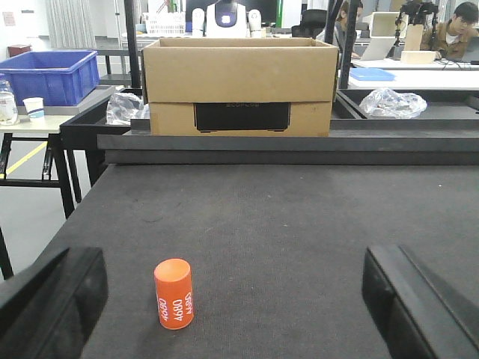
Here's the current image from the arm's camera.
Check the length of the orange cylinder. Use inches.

It's about 3.5 inches long.

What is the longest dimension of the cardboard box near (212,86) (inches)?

Estimated 18.2 inches.

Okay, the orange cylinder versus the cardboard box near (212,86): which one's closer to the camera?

The orange cylinder is closer.

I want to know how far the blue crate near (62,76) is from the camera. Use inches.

58.6 inches, roughly.

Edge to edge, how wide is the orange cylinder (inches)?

1.8 inches or so.

